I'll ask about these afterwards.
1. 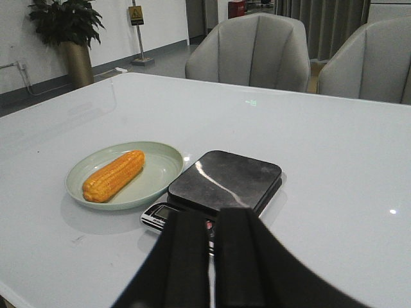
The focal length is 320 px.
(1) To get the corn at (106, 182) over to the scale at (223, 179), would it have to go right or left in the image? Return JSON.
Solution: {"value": "right"}
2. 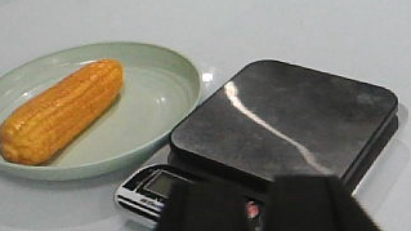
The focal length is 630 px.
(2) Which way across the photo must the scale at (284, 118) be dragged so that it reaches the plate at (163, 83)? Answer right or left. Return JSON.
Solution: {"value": "left"}
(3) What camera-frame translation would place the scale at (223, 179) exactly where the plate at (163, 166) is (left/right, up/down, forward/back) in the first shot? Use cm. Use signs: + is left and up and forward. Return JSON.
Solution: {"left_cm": 10.3, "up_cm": 1.4, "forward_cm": 10.2}
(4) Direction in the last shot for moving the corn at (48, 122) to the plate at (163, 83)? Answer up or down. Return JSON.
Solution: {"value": "up"}
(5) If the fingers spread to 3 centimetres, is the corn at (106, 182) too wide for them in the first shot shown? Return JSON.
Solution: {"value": true}
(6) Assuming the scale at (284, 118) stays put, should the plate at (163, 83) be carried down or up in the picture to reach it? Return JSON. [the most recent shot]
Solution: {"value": "down"}
